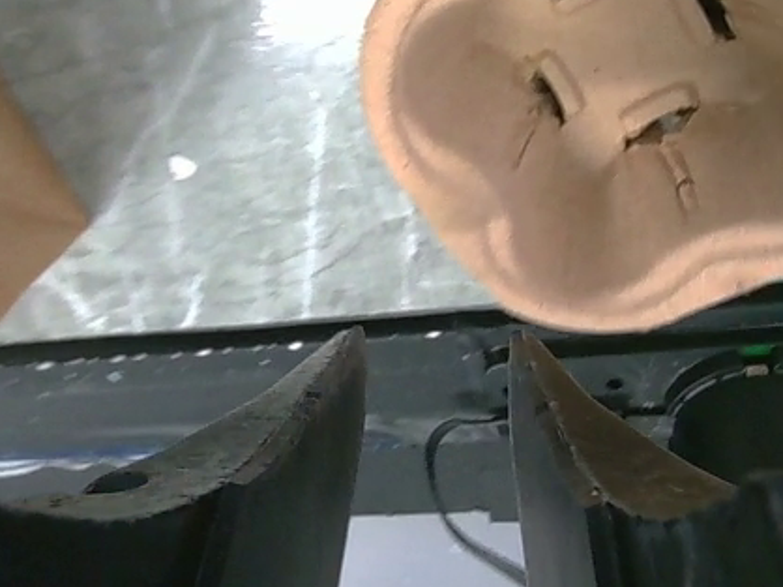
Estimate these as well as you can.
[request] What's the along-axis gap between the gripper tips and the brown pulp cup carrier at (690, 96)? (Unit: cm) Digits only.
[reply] 7.2
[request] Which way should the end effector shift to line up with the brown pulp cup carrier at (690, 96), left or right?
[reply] right
